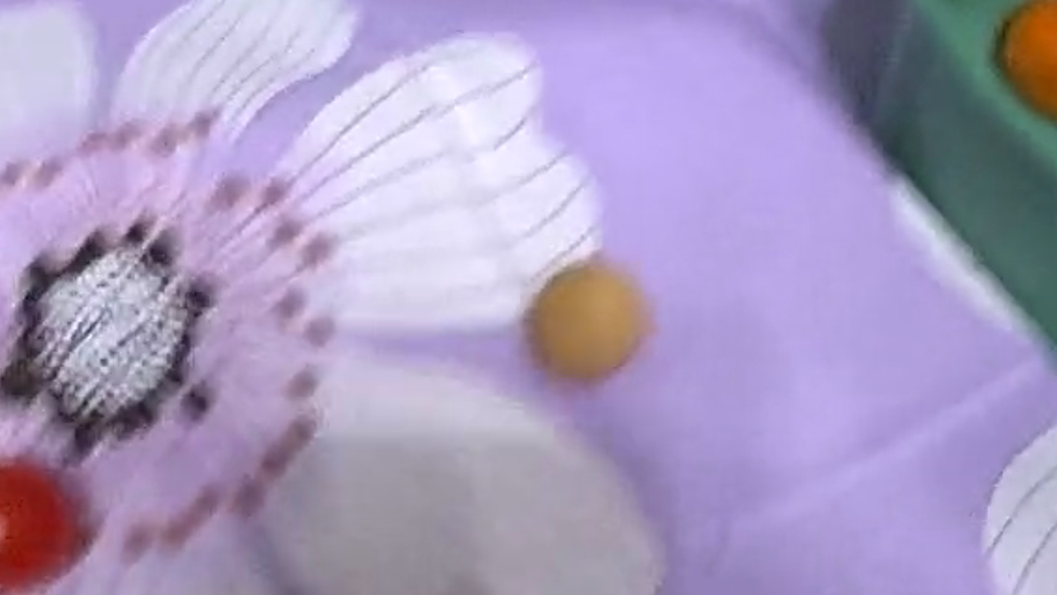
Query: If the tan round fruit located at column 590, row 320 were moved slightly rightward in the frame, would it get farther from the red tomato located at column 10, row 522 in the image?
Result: Yes.
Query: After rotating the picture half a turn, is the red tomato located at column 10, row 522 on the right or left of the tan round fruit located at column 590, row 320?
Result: Right.
